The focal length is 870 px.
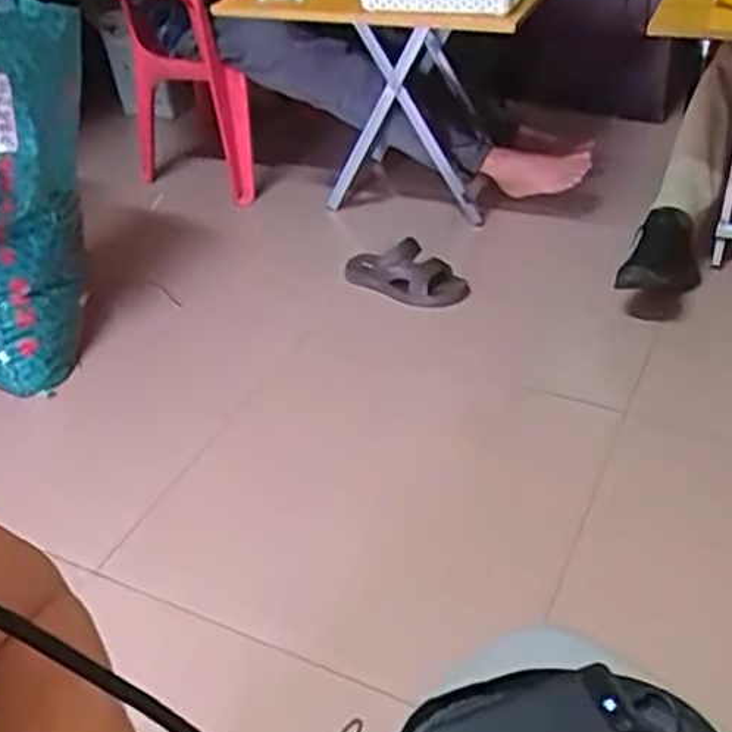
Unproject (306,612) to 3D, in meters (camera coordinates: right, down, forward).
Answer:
(-0.139, 0.575, 2.064)

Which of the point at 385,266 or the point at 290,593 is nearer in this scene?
the point at 385,266

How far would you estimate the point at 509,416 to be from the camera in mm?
1887

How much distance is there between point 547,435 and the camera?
1.85 m

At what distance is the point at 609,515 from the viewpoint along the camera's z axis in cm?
182.7

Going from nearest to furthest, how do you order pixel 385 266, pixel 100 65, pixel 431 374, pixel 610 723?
pixel 610 723
pixel 385 266
pixel 431 374
pixel 100 65

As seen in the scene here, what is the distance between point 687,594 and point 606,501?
0.24 metres

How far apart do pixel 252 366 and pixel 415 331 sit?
0.41m

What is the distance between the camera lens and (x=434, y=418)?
1.96 m

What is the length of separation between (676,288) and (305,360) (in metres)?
0.84

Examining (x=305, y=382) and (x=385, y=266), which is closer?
(x=385, y=266)

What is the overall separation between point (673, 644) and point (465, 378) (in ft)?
2.21

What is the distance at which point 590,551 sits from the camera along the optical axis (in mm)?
1869

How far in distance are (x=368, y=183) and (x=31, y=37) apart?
3.279ft

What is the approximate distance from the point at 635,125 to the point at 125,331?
57.47 inches

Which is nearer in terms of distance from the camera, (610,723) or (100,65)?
(610,723)

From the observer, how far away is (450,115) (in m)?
2.04

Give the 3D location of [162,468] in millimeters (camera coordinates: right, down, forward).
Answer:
(-477, 239, 2067)

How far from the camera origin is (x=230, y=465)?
2082 millimetres

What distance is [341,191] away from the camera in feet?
6.66

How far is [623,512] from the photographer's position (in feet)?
5.92

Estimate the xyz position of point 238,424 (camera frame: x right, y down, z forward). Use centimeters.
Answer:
(-30.1, 13.7, 208.1)

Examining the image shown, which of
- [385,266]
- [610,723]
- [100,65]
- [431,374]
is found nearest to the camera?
[610,723]
